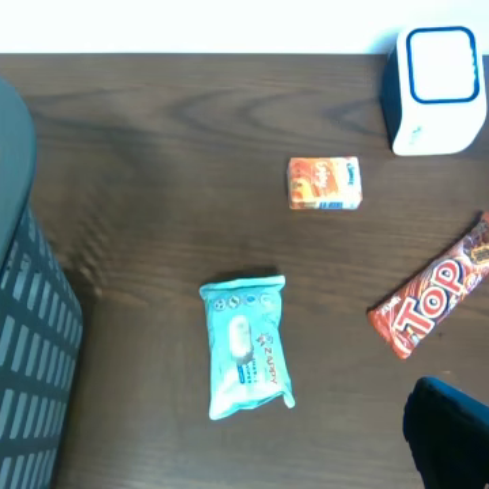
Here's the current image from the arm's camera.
Depth-wise, along the approach, the wipes pack lies in front of the fingers by 22.9 centimeters.
The forward distance from the fingertips along the gripper's pointing direction to the orange box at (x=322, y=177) is 39.1 centimeters.
From the hand's current position, the wipes pack is to the right.
The arm's lateral step to align the jaws with the orange box is 14.1 centimeters to the right.
